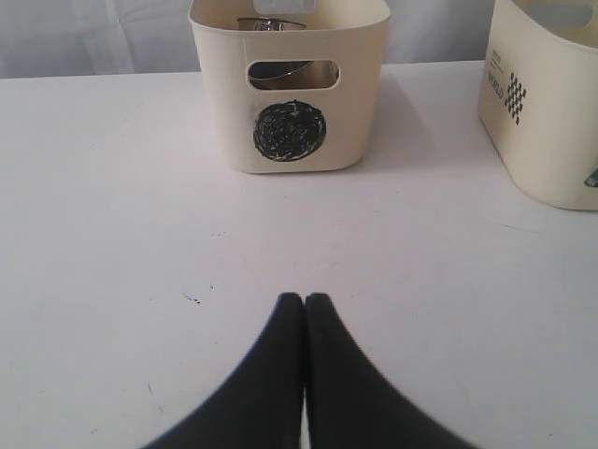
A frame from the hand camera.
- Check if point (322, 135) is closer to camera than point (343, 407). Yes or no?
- no
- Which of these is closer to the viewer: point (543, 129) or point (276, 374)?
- point (276, 374)
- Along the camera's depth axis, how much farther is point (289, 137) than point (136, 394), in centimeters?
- roughly 15.5 cm
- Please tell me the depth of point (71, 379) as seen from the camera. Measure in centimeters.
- roughly 27.8 cm
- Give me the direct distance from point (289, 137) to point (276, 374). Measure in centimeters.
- roughly 35.7 cm
